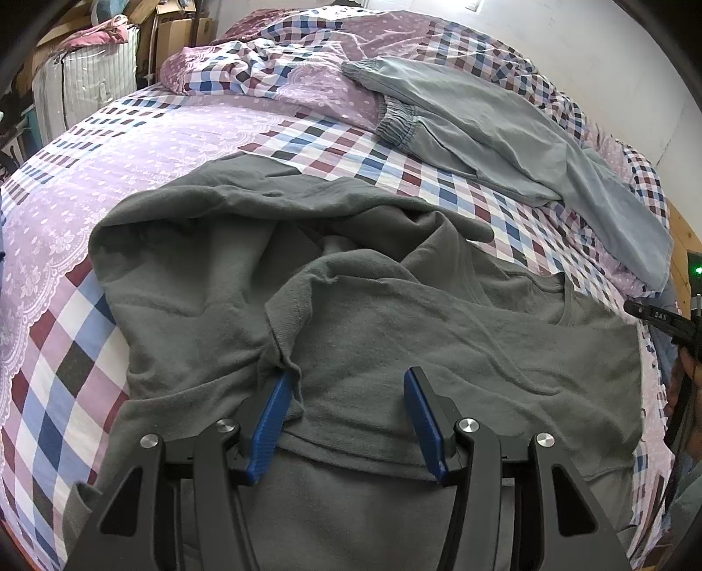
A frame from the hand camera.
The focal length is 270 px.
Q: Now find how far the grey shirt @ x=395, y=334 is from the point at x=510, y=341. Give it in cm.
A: 9.8 centimeters
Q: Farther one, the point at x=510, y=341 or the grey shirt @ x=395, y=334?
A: The point at x=510, y=341
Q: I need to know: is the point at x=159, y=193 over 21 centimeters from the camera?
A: No
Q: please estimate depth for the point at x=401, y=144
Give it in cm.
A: 35.1 centimeters
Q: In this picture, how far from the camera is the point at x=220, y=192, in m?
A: 0.134 meters
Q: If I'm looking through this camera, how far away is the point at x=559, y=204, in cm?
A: 42.1 centimeters
